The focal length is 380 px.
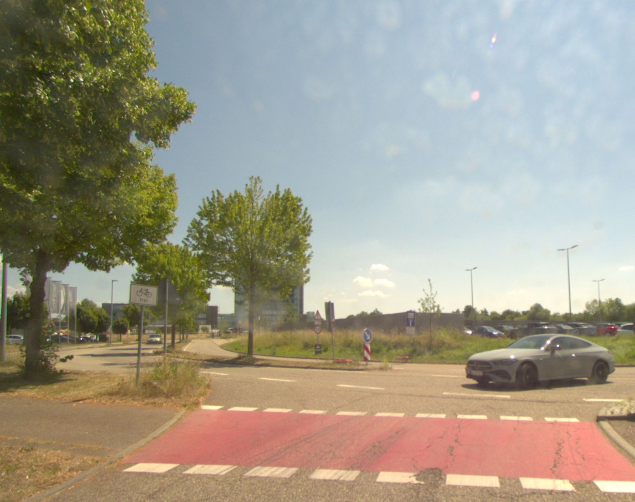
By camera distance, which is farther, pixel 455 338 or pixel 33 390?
pixel 455 338

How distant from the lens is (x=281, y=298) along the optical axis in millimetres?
21000

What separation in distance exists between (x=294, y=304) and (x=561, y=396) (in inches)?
1183

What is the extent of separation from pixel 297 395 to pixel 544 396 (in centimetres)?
592

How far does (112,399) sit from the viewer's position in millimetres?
8697

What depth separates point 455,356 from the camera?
2006 centimetres

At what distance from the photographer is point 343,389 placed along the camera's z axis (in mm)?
9766

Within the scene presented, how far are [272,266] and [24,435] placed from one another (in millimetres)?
13884

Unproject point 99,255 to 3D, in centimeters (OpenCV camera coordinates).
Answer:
(-679, 32, 1440)

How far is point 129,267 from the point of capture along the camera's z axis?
47.7 ft

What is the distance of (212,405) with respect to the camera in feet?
27.8

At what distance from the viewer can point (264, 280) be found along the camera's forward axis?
2048 centimetres

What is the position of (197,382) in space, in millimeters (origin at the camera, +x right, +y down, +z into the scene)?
(-3215, 3687, 11075)

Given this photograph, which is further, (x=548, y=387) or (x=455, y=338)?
(x=455, y=338)

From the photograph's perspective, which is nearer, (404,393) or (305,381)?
(404,393)

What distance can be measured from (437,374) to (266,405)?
7.96m

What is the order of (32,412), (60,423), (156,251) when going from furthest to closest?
1. (156,251)
2. (32,412)
3. (60,423)

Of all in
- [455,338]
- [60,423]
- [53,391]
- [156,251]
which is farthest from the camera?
[455,338]

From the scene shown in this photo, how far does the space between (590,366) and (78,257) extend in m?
15.7

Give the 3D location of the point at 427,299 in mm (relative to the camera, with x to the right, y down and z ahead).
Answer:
(6889, 2900, 22661)

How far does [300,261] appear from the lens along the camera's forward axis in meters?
21.4

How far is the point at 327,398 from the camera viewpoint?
849 centimetres

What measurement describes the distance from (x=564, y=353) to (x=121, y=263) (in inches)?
555
